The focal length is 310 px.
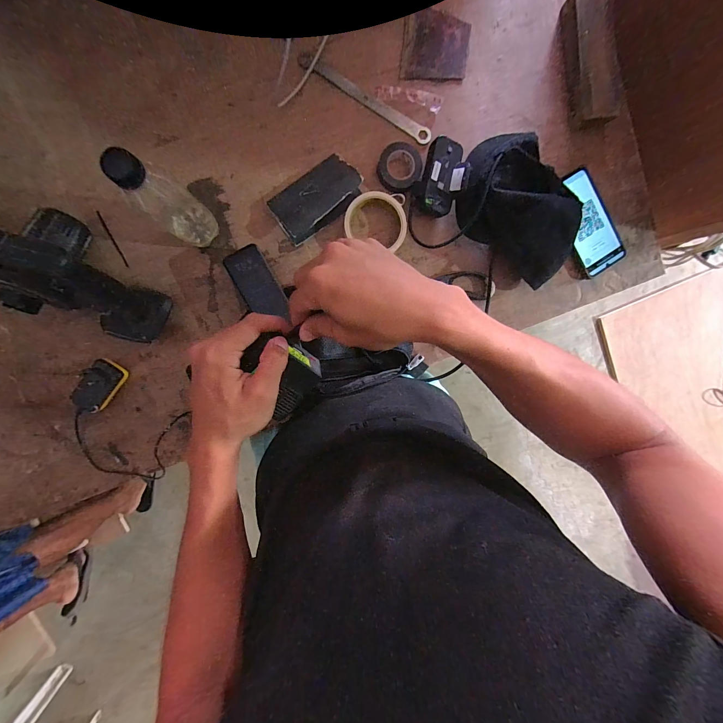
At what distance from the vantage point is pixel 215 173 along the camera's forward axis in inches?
18.20

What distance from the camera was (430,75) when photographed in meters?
0.48

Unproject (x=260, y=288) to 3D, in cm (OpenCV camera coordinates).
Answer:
(-14.4, -10.4, 44.3)

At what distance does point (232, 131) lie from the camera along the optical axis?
0.47m

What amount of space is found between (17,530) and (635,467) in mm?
1214

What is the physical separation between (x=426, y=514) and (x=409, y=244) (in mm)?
394

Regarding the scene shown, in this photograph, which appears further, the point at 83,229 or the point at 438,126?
the point at 438,126

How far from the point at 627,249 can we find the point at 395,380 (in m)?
0.48

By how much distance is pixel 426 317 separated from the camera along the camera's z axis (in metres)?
0.23

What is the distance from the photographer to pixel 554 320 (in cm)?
149.6

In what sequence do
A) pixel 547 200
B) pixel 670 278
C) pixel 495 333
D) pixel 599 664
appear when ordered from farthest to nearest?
1. pixel 670 278
2. pixel 547 200
3. pixel 495 333
4. pixel 599 664

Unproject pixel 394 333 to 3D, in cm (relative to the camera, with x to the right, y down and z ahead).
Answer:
(2.5, -2.1, 23.4)

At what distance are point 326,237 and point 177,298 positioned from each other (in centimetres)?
24.2

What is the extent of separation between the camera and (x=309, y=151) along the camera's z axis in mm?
475

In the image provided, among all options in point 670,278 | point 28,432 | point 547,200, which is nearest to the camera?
point 547,200

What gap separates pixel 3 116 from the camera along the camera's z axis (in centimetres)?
43.9

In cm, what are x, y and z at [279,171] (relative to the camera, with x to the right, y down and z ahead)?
(-12.4, -28.6, 47.1)

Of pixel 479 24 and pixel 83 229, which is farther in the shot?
pixel 479 24

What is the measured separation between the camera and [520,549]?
0.636 ft

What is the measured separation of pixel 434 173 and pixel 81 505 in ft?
4.29

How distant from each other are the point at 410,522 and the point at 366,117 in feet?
1.80

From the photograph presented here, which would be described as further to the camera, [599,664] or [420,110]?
[420,110]

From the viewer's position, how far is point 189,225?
17.60 inches
